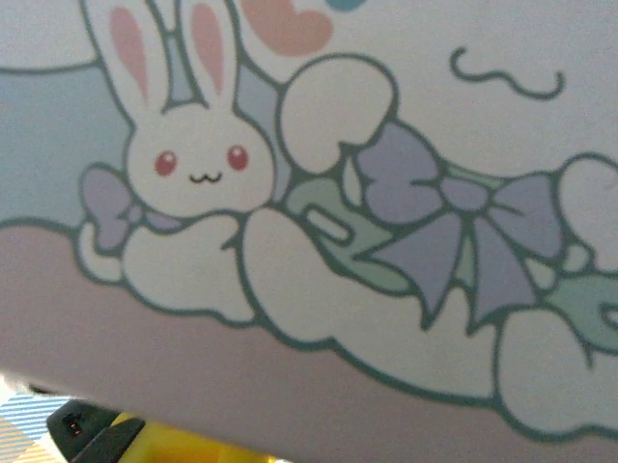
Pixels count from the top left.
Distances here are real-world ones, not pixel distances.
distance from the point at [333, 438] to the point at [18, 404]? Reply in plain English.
Somewhere around 77.8 centimetres.

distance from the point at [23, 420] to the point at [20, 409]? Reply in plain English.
Somewhere around 1.8 centimetres.

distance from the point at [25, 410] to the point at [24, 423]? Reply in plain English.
Somewhere around 2.0 centimetres.

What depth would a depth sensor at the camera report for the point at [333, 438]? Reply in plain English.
Around 5.3 centimetres.

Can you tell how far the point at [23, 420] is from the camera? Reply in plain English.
Its depth is about 61.0 centimetres.

